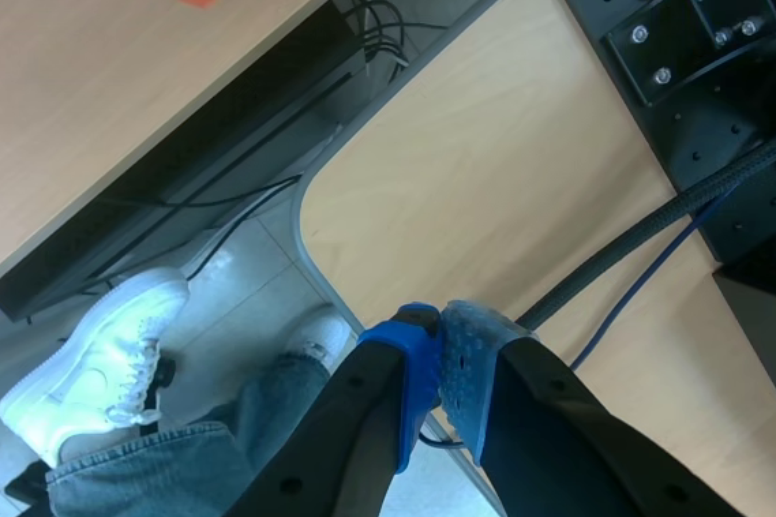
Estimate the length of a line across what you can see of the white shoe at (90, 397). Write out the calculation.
Actual size: about 26.7 cm
Edges: (37, 452), (188, 298)
Apparent size = sqrt((188 - 37)^2 + (452 - 298)^2) = 216 px
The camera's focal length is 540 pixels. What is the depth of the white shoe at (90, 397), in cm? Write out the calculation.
Depth = focal length * actual size / apparent size = 540 * 26.7 / 216 = 66.8 cm
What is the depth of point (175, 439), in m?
0.69
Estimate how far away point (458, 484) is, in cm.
127.2
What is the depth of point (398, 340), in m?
0.11
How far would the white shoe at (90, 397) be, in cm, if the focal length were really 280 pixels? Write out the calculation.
Depth = focal length * actual size / apparent size = 280 * 26.7 / 216 = 34.6 cm
